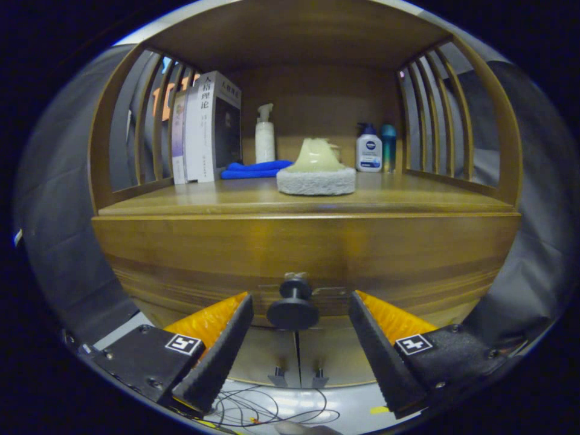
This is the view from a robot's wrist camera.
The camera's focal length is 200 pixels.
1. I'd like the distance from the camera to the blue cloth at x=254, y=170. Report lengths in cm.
34.0 cm
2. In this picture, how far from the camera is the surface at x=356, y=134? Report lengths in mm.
415 mm
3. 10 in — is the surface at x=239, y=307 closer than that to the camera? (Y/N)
Y
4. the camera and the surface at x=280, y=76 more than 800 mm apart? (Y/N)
N
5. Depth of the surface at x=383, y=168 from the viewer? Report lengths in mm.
417 mm
